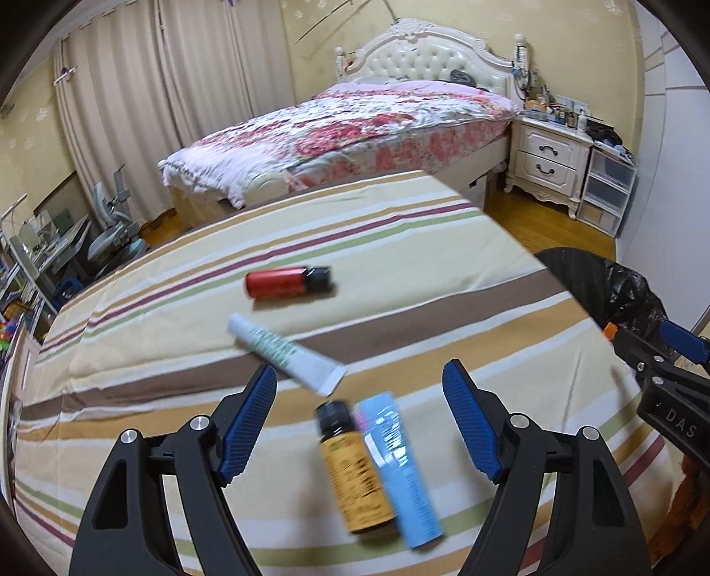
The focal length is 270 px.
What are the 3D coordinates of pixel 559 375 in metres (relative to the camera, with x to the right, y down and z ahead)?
(0.130, 0.050, 0.136)

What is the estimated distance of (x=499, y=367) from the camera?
15.0 cm

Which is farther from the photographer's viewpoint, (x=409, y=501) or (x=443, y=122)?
(x=443, y=122)

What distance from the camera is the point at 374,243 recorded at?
0.833 feet

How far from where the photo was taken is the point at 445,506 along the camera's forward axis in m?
0.101

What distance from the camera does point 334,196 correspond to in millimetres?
340

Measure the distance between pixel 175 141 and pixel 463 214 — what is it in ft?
9.104

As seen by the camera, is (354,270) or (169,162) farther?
(169,162)

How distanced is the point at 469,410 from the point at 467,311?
0.362 feet

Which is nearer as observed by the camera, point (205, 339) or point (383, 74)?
point (205, 339)

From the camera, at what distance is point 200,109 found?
1818 millimetres

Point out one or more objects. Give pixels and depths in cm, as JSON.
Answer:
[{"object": "striped cloth", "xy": [177, 310], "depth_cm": 23.0}, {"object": "amber bottle", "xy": [357, 470], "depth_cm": 10.6}]

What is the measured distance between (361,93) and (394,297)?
219.5cm

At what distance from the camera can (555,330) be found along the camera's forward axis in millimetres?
158

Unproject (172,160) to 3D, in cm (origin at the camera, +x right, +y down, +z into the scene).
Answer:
(-102.7, -75.8, 110.2)

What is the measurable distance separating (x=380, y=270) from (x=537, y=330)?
13.4 cm

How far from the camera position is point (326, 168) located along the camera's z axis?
22.66 inches

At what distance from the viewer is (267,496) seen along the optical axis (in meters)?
0.114
